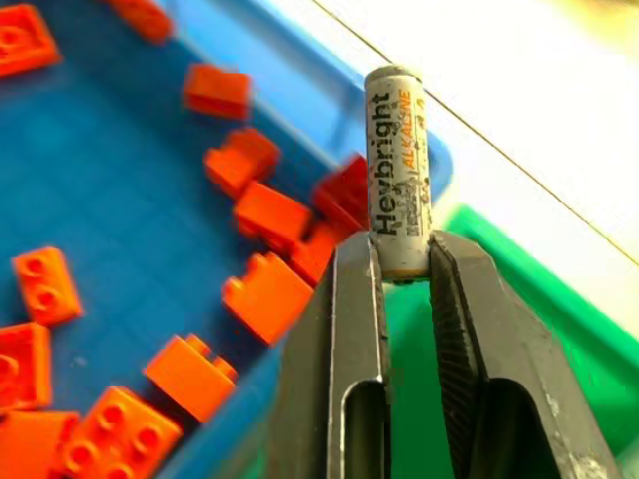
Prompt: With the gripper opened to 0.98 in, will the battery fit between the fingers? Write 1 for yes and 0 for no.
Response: 1

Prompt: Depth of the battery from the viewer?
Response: 3.9 in

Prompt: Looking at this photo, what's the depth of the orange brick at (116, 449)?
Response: 6.3 in

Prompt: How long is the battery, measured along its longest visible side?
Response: 1.9 in

